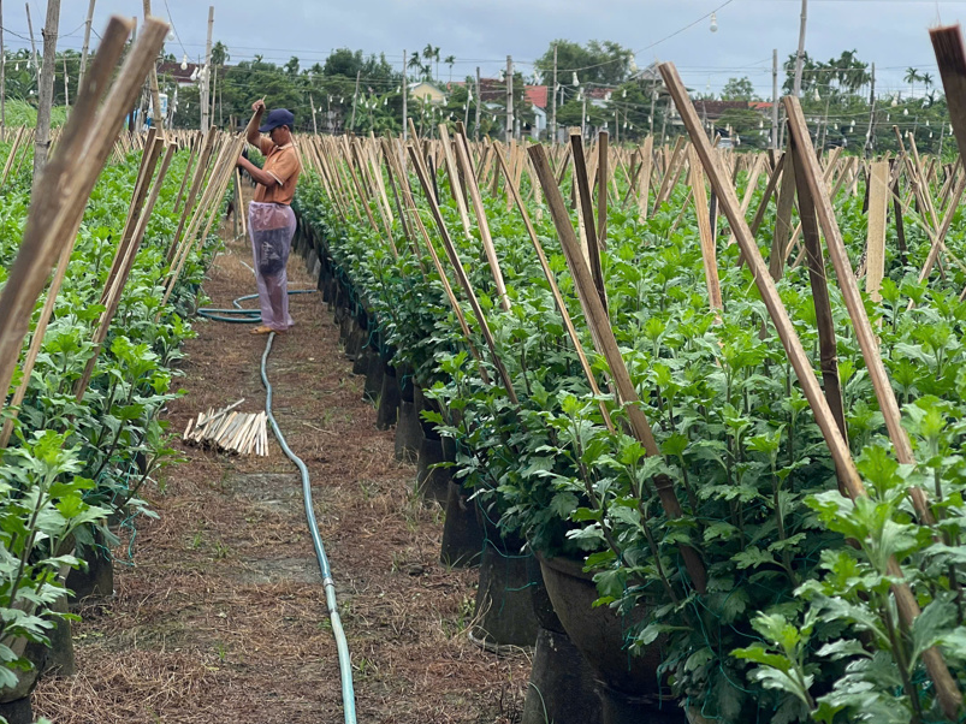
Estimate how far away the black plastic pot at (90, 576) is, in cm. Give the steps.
Edge pixels: (89, 545), (89, 596)
True size: about 22.9 cm
Size in pixels = 596 - 545 = 51 px
Focal length: about 1150 px
Depth = focal length * true size / size in pixels = 1150 * 22.9 / 51 = 516.4 cm
